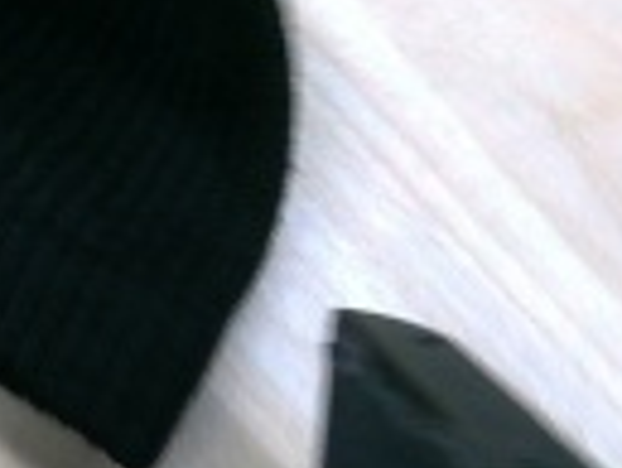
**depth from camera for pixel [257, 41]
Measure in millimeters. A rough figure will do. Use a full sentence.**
Measured from the camera, pixel [257, 41] is 134mm away.

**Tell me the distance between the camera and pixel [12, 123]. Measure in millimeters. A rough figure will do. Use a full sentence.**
In camera coordinates, pixel [12, 123] has a depth of 104mm.

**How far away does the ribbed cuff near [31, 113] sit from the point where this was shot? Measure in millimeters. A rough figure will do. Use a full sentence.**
The camera's distance to the ribbed cuff near [31, 113] comes out to 106mm.

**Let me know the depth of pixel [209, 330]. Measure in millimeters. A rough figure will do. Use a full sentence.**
The camera is separated from pixel [209, 330] by 124mm.

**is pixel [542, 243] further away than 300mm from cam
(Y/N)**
N.

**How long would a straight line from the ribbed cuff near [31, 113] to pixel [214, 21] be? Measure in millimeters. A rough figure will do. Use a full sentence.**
The actual distance between the ribbed cuff near [31, 113] and pixel [214, 21] is close to 27mm.

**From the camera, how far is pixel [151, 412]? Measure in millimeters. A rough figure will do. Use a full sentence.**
As far as I can tell, pixel [151, 412] is 118mm from the camera.

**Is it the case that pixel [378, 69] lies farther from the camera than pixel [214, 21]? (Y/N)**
Y.

